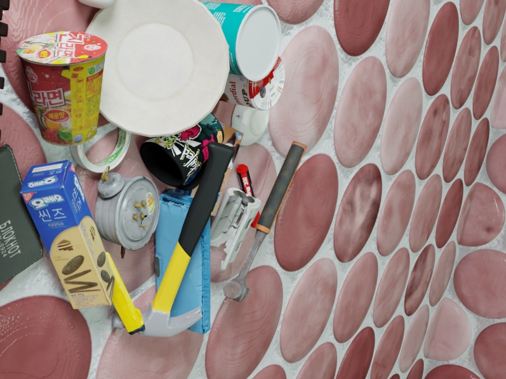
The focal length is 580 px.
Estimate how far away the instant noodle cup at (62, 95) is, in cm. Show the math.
Edge pixels: (62, 31), (62, 145)
Real size across the line of sight ≈ 13.1 cm
Apparent size = 145 − 31 = 114 px
Distance from the camera = focal length × real size ÷ apparent size = 580 × 13.1 ÷ 114 = 66.6 cm
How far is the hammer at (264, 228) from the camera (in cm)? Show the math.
Edge pixels: (304, 145), (232, 299)
Real size across the line of sight ≈ 31.6 cm
Apparent size = √((304 − 232)² + (299 − 145)²) = 170 px
Distance from the camera = focal length × real size ÷ apparent size = 580 × 31.6 ÷ 170 = 107.8 cm
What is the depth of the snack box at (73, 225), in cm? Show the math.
Edge pixels: (41, 164), (95, 307)
Real size across the line of sight ≈ 19.4 cm
Apparent size = √((95 − 41)² + (307 − 164)²) = 153 px
Distance from the camera = focal length × real size ÷ apparent size = 580 × 19.4 ÷ 153 = 73.5 cm
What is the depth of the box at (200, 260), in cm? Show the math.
Edge pixels: (188, 191), (188, 329)
Real size across the line of sight ≈ 21.7 cm
Apparent size = 329 − 191 = 138 px
Distance from the camera = focal length × real size ÷ apparent size = 580 × 21.7 ÷ 138 = 91.2 cm
